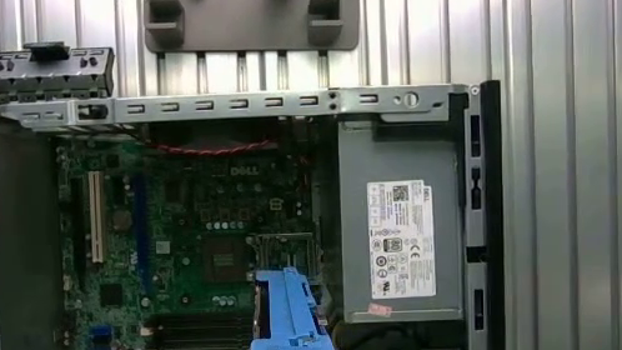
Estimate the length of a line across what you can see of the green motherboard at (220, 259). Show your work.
True size ~ 24.6 cm
Opposite edges: (63, 261), (317, 258)
Size in pixels = sqrt((317 - 63)**2 + (261 - 258)**2) = 254 px
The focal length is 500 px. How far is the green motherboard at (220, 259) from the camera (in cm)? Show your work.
Distance from the camera = focal length * true size / size in pixels = 500 * 24.6 / 254 = 48.4 cm
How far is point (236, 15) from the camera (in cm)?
47.9
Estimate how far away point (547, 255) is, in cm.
48.3
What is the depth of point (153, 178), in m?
0.474
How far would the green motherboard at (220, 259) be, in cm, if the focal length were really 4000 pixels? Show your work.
Distance from the camera = focal length * true size / size in pixels = 4000 * 24.6 / 254 = 387.4 cm
